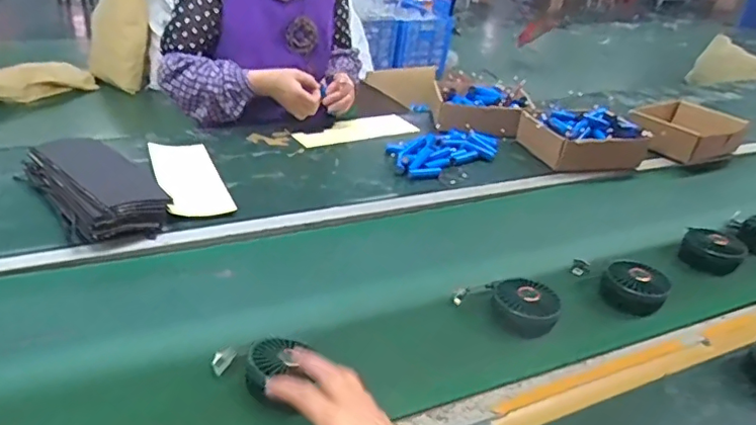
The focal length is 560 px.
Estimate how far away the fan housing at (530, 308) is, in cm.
76.3
